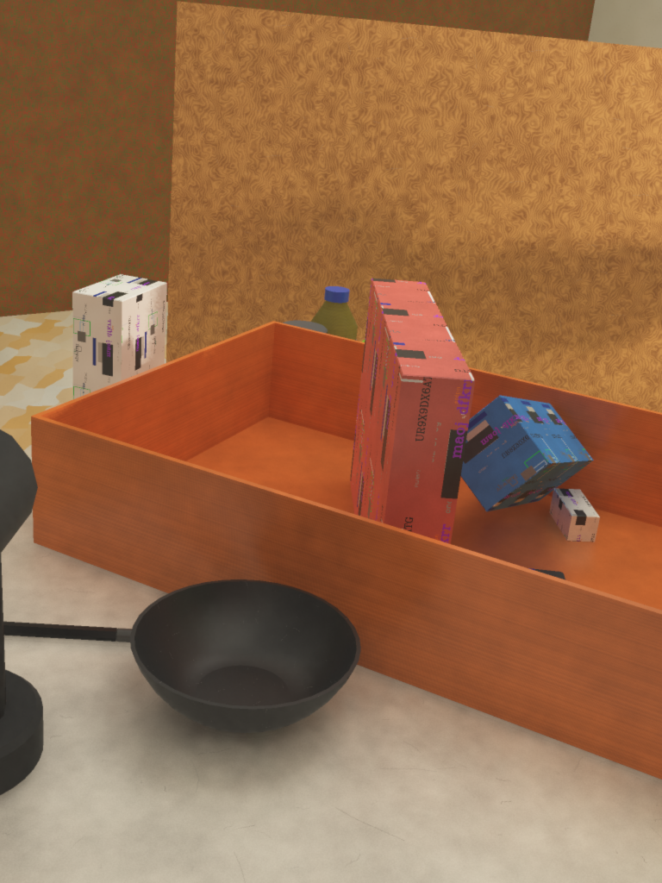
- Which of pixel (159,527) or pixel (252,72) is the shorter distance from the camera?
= pixel (159,527)
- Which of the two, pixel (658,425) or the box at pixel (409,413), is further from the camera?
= pixel (658,425)
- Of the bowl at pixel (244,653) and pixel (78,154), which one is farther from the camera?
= pixel (78,154)
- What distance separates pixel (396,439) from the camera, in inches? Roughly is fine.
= 30
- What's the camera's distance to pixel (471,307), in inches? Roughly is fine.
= 59
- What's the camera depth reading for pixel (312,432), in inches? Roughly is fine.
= 48
